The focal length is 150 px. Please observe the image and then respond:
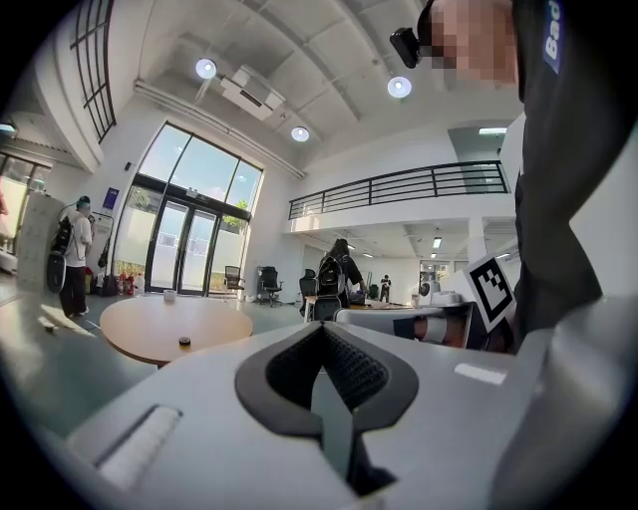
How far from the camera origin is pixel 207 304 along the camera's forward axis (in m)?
1.041

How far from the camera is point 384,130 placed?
3.348m

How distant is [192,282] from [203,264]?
0.537 metres

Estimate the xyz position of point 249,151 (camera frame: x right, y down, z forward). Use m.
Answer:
(-2.058, -2.918, 3.734)

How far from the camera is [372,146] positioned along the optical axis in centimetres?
355.8

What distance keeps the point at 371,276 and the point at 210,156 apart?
674.0 cm

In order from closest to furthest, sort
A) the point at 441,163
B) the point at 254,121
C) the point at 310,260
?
1. the point at 441,163
2. the point at 254,121
3. the point at 310,260

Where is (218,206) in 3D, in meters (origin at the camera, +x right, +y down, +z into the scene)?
(-2.679, -1.160, 3.476)

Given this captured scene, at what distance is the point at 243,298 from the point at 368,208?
4136mm

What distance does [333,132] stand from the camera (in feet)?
13.771

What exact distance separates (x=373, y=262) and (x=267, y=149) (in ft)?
18.217

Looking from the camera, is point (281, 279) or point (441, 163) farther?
point (281, 279)

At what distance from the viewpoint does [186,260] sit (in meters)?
2.934

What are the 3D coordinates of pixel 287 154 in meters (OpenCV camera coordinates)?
(-1.107, -3.350, 4.676)

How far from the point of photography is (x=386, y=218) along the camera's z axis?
120.93 inches

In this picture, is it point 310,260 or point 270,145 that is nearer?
point 270,145

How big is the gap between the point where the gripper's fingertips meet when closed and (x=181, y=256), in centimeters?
426.0

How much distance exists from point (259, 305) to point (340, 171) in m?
4.449

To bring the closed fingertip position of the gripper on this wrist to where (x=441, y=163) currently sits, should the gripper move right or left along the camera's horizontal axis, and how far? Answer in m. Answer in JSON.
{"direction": "right", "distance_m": 2.712}

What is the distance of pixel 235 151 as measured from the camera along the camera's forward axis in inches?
138.96

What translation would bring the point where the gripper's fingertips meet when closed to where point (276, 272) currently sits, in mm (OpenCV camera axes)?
(-1324, 644, 4386)

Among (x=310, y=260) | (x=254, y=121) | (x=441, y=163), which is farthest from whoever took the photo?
(x=310, y=260)

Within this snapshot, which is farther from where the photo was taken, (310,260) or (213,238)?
(310,260)

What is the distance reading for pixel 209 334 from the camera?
613 mm

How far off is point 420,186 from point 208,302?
4.049 m

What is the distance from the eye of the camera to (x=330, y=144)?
4338 millimetres

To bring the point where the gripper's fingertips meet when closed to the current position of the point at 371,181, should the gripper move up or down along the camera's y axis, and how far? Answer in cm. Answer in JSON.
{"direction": "up", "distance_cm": 176.2}
